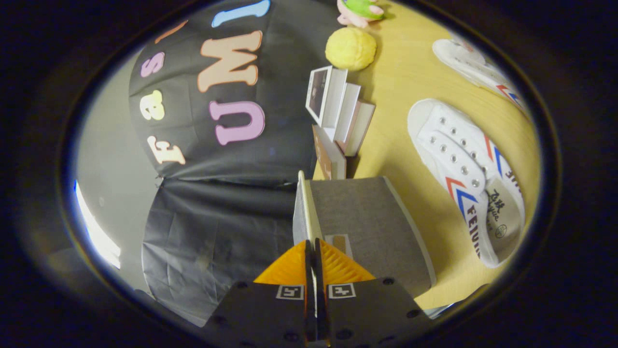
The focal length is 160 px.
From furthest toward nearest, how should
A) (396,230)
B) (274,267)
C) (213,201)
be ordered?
(213,201) > (396,230) > (274,267)

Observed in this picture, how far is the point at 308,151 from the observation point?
2.999 ft

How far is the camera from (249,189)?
0.942 metres

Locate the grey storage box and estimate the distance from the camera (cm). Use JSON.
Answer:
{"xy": [372, 227], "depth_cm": 18.9}

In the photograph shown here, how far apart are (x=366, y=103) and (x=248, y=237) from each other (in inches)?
33.10

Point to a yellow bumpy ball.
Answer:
(351,48)

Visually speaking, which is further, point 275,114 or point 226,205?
point 226,205

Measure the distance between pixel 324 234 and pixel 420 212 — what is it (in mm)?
153

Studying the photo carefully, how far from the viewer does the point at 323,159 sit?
18.79 inches

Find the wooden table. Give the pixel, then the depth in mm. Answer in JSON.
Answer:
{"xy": [410, 87], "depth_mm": 183}

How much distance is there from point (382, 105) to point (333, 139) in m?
0.151

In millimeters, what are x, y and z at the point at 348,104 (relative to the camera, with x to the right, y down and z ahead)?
(79, -188, 301)

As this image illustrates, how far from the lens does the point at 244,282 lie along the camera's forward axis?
0.064 m

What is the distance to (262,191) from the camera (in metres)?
0.954

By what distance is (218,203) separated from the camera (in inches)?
33.13

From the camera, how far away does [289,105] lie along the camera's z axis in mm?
684

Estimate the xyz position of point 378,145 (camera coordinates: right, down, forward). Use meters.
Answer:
(0.137, -0.084, 0.303)

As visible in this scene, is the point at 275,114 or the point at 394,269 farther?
the point at 275,114

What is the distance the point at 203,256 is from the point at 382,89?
105.5 centimetres

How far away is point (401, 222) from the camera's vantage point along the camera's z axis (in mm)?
199

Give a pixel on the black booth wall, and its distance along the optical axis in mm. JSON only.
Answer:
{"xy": [217, 203], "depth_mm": 842}
